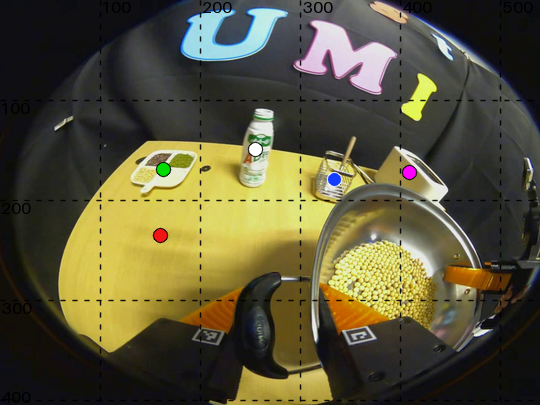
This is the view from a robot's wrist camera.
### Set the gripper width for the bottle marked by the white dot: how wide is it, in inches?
2.3 inches

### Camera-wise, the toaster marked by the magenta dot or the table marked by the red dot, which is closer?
the table

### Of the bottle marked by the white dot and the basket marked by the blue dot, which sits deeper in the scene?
the basket

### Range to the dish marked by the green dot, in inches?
14.7 inches

